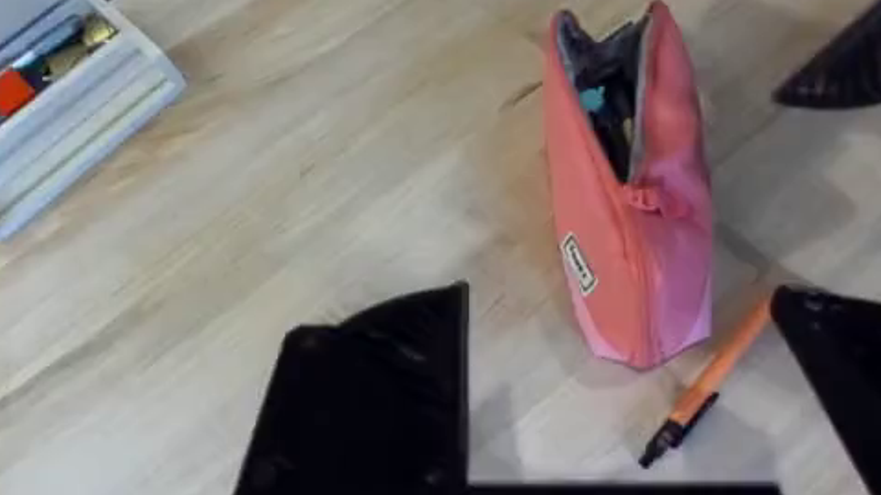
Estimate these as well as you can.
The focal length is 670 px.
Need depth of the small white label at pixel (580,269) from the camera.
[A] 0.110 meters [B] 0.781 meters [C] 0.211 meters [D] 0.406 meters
[D] 0.406 meters

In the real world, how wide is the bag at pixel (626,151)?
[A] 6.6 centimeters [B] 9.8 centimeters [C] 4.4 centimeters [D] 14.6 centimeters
[B] 9.8 centimeters

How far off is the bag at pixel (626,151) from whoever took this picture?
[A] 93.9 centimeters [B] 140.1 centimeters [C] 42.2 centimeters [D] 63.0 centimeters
[C] 42.2 centimeters

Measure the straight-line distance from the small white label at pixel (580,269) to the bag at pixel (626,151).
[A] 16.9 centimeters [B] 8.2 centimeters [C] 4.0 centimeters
[B] 8.2 centimeters

